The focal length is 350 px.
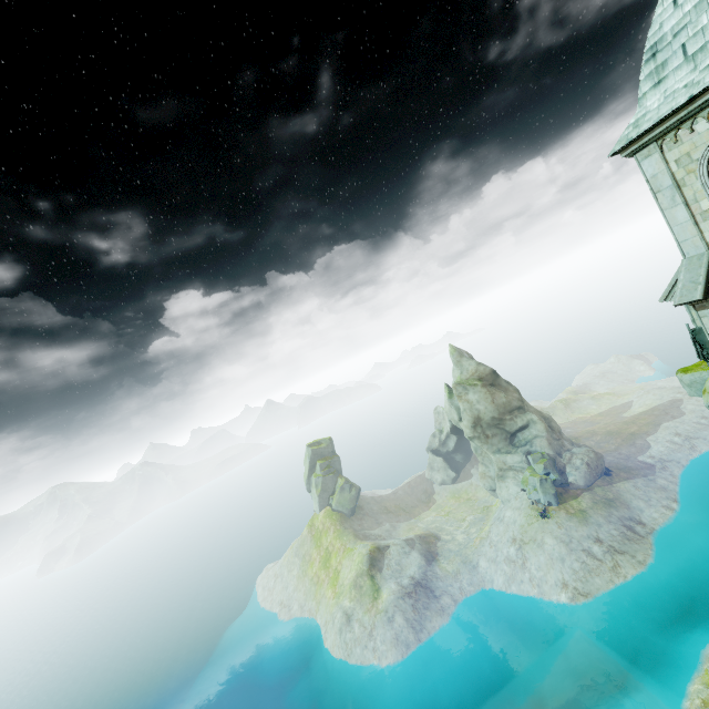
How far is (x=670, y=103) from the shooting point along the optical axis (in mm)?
11859

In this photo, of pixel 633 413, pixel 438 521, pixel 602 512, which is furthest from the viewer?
pixel 633 413

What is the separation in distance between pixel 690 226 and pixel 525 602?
177 feet

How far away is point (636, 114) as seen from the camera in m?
13.2

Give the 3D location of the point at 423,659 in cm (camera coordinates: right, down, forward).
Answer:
(934, 4116, 4781)

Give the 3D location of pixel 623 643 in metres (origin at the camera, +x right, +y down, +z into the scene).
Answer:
(30.48, 32.74, 40.22)

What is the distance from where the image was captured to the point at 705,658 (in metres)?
33.4

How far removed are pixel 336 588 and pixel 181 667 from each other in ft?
157

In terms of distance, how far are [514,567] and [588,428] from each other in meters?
43.0

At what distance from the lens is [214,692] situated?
63.9 m

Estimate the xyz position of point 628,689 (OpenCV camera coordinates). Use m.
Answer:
(28.28, 34.56, 36.56)

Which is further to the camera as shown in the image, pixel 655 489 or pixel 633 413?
pixel 633 413

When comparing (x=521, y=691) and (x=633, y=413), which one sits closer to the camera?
(x=521, y=691)

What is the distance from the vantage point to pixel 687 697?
31.4 m

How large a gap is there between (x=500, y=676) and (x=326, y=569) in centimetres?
3478

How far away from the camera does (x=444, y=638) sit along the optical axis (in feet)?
161

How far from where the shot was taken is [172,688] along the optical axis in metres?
74.1

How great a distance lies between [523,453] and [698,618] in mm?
27067

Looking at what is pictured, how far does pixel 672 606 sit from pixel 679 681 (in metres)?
11.2

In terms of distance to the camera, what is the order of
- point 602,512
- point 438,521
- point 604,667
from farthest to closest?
point 438,521 > point 602,512 > point 604,667

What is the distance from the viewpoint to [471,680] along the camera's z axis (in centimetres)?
4400

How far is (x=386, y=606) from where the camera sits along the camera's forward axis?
2104 inches

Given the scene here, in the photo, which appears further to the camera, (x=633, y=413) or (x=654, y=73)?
(x=633, y=413)
